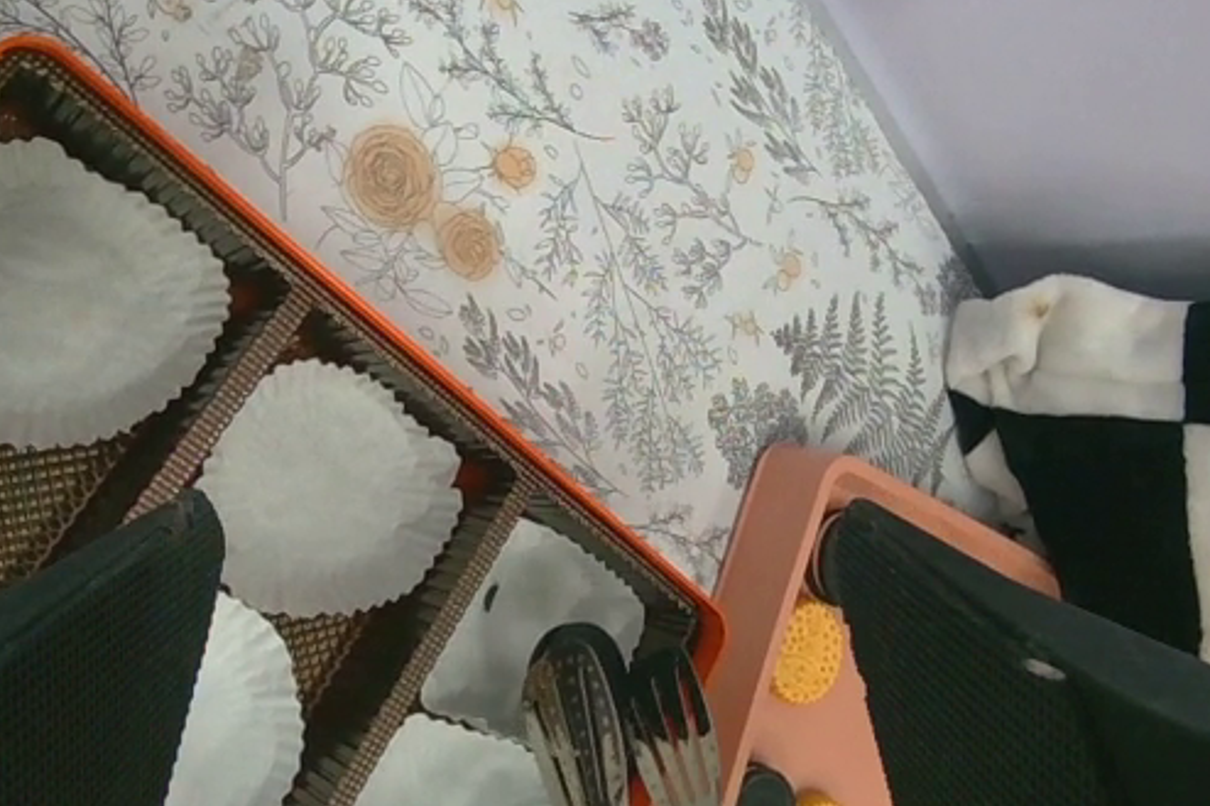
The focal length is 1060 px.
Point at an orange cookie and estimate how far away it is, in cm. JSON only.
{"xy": [811, 645], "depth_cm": 47.8}
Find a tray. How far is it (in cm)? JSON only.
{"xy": [40, 527], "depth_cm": 31.6}
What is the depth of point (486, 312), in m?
0.419
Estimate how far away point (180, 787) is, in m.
0.332
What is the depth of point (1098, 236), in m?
0.582
